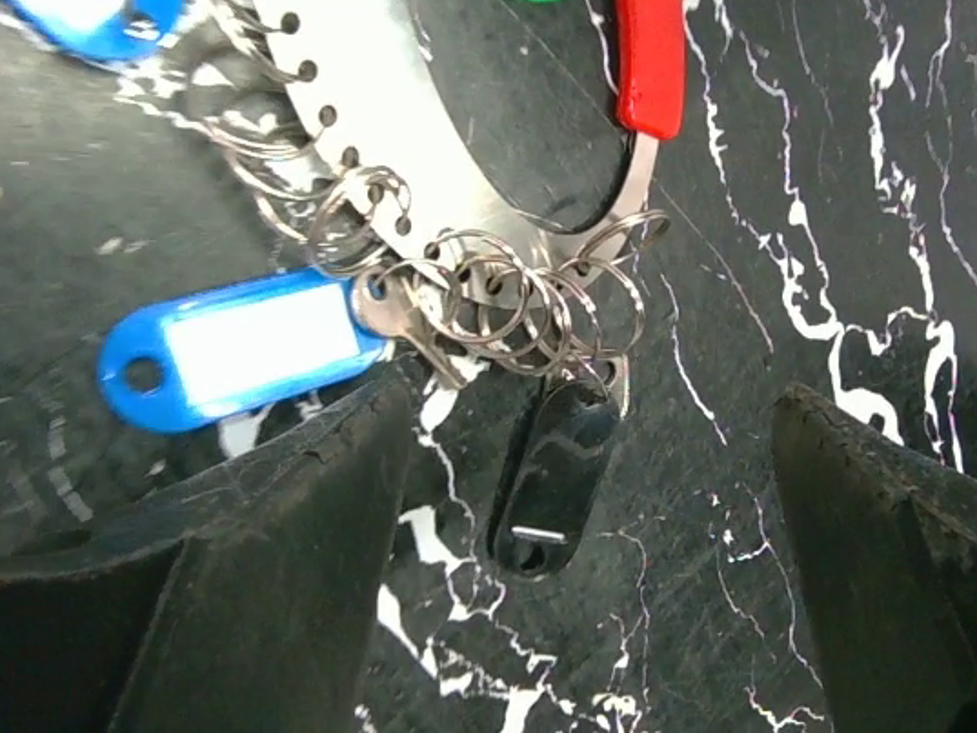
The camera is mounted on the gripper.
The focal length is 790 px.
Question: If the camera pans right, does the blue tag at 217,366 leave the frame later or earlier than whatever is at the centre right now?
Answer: earlier

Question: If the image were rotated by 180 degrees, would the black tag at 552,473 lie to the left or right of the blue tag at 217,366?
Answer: left

